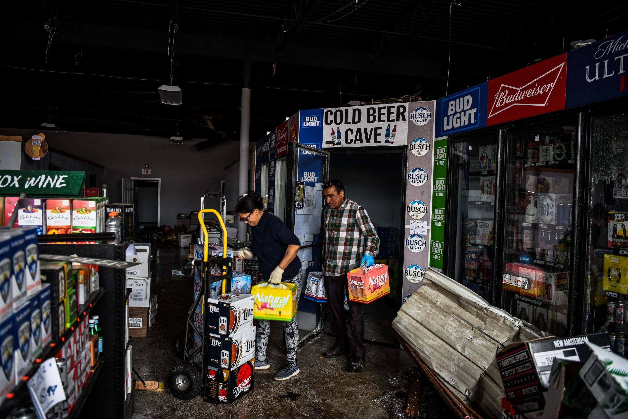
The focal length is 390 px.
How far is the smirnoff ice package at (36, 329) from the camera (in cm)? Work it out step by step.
Edge pixels: (35, 294), (36, 357)
Real size: about 23.4 cm
Apparent size = sqrt((36 - 35)^2 + (357 - 294)^2) = 63 px
Distance from the camera = focal length * real size / apparent size = 390 * 23.4 / 63 = 144.9 cm
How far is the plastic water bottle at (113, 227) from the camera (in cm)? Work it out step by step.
Edge pixels: (115, 211), (115, 243)
Real size: about 21.8 cm
Apparent size = 243 - 211 = 32 px
Distance from the camera = focal length * real size / apparent size = 390 * 21.8 / 32 = 265.7 cm
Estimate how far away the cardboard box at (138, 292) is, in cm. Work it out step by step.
Edge pixels: (138, 277), (138, 306)
Real size: about 34.9 cm
Apparent size = 306 - 277 = 29 px
Distance from the camera = focal length * real size / apparent size = 390 * 34.9 / 29 = 469.3 cm
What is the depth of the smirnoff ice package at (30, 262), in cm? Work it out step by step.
Edge pixels: (28, 227), (35, 293)
Real size: about 24.9 cm
Apparent size = sqrt((35 - 28)^2 + (293 - 227)^2) = 66 px
Distance from the camera = focal length * real size / apparent size = 390 * 24.9 / 66 = 147.1 cm
